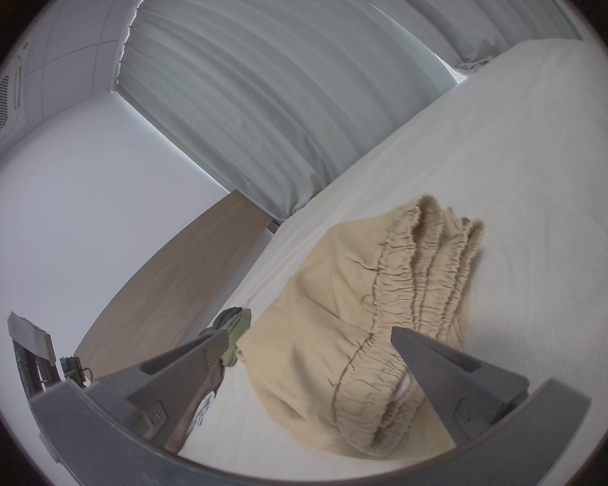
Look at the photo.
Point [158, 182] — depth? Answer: 100.1cm
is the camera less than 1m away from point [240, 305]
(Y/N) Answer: Y
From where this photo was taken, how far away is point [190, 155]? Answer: 118.3cm
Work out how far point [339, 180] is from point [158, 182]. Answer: 124.3cm
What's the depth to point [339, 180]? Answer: 85.7cm
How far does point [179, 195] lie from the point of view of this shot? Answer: 107.1cm
